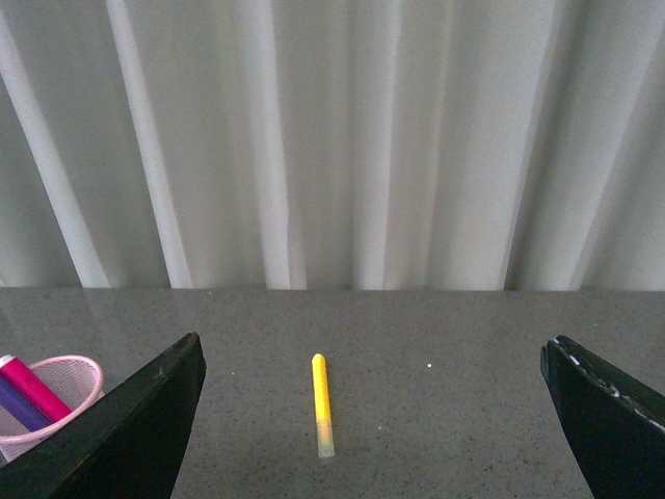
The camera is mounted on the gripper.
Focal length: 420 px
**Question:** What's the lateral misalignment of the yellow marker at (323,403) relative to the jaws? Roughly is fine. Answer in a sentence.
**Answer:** The arm's lateral step to align the jaws with the yellow marker at (323,403) is 2 cm to the left.

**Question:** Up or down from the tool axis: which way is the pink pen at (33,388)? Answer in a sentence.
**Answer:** In gripper coordinates, pointing straight at the pink pen at (33,388) requires the gripper to move down.

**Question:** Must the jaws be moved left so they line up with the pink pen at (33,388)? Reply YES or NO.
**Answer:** YES

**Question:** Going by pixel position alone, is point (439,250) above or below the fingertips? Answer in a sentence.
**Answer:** In the image, point (439,250) is above the fingertips.

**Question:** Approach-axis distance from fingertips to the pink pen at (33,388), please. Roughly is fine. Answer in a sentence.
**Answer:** Along the gripper's pointing direction, the pink pen at (33,388) lies ahead of the fingertips by 17 cm.

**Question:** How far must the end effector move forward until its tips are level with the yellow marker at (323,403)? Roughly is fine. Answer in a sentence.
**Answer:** The remaining forward travel before the fingers are even with the yellow marker at (323,403) is 23 cm.

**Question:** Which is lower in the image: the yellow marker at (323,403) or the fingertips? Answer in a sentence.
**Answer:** The yellow marker at (323,403) is lower in the image.

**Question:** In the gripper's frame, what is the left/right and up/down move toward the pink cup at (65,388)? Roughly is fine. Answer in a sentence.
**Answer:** Aligning the claw with the pink cup at (65,388) in the end effector's frame takes 27 cm to the left and 24 cm down.

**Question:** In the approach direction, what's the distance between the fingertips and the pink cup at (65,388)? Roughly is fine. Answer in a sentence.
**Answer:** The forward distance from the fingertips along the gripper's pointing direction to the pink cup at (65,388) is 20 cm.

